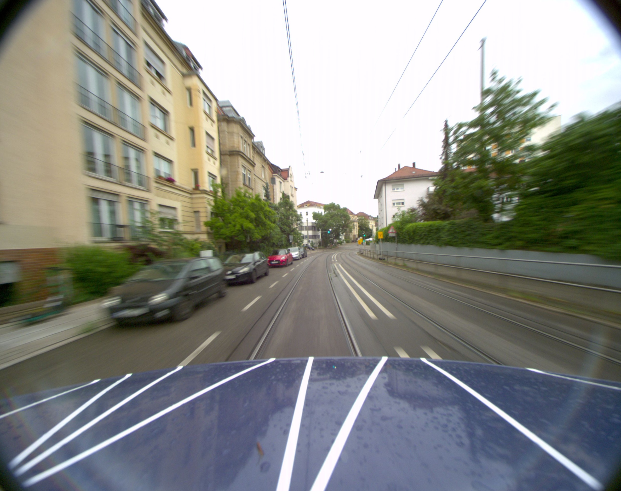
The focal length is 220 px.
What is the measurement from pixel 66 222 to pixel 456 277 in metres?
16.4

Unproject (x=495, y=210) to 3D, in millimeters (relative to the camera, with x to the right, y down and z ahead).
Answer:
(8516, -1716, 10126)

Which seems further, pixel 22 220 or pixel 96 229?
pixel 96 229

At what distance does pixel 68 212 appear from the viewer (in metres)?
8.86

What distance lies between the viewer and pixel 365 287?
8442 mm

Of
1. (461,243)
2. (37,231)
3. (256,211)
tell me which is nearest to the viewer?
(37,231)

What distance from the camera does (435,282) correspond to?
893cm

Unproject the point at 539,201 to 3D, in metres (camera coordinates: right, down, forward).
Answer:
(8.05, -1.62, 7.70)

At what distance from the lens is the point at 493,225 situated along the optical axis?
986 centimetres

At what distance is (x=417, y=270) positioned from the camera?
1200 cm

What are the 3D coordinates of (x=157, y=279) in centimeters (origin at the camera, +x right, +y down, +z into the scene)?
(-371, 77, 526)

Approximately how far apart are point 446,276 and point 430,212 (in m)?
10.5

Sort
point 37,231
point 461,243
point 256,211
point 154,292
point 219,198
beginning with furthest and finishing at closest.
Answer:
point 219,198, point 256,211, point 461,243, point 37,231, point 154,292

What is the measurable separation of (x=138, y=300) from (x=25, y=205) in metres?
8.23

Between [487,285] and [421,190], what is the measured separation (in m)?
36.7

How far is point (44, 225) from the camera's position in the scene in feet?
28.3

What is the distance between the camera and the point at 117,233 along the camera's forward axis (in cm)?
1067

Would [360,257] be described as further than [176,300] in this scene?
Yes

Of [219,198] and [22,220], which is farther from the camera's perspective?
[219,198]

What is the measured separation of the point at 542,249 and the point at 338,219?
67111 mm

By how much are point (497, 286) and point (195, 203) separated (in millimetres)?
19971

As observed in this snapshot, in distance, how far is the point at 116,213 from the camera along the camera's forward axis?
10.6 meters

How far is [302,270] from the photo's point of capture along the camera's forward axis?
1470 centimetres
